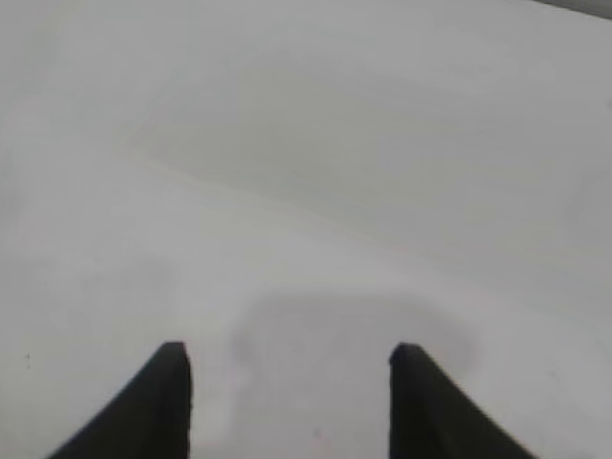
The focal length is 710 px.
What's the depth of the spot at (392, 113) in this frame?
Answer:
~11.5 in
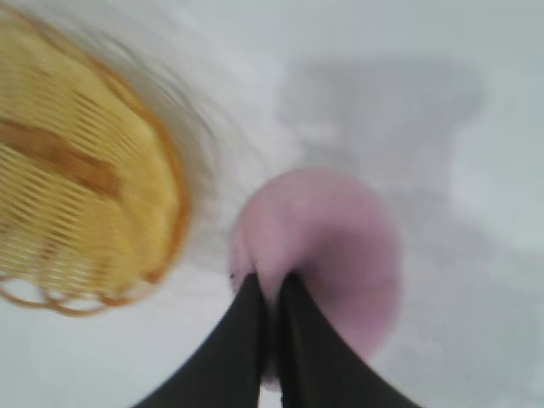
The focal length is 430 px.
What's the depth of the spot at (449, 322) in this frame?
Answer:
~6.6 in
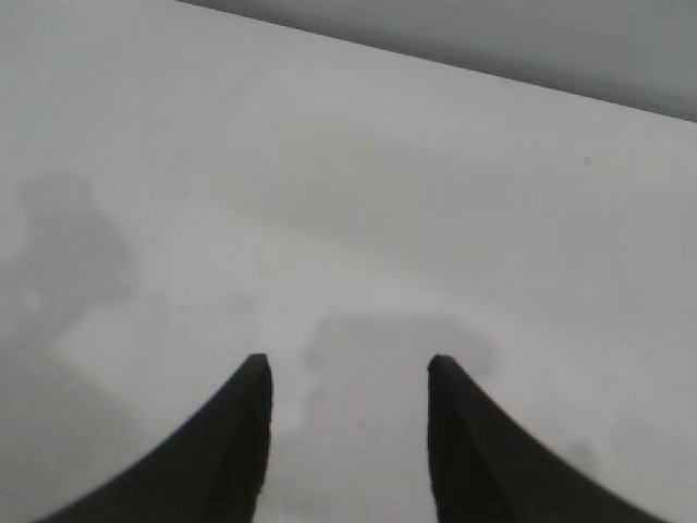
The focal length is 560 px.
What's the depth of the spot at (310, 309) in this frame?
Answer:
~9.9 in
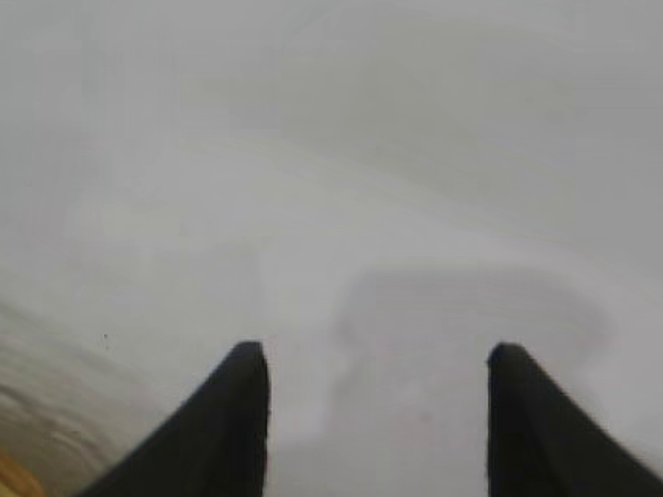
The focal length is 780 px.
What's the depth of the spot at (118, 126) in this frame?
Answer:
~9.4 in
